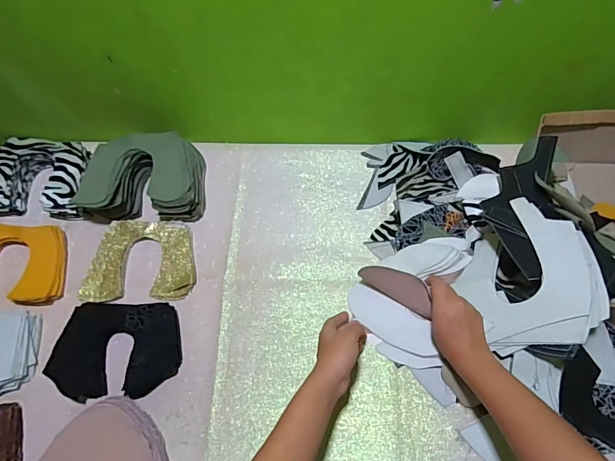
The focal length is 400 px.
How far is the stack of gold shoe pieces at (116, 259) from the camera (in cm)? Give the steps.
Edges: (83, 280), (196, 280)
Physical size ≈ 17.7 cm
Size in pixels = 196 − 83 = 113 px
Depth = focal length × physical size / size in pixels = 400 × 17.7 / 113 = 62.7 cm
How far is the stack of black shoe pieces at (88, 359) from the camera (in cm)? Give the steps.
Edges: (49, 358), (182, 357)
Physical size ≈ 18.7 cm
Size in pixels = √((182 − 49)² + (358 − 357)²) = 133 px
Depth = focal length × physical size / size in pixels = 400 × 18.7 / 133 = 56.2 cm
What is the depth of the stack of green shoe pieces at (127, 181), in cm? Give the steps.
Edges: (74, 197), (205, 197)
Physical size ≈ 21.5 cm
Size in pixels = 205 − 74 = 131 px
Depth = focal length × physical size / size in pixels = 400 × 21.5 / 131 = 65.6 cm
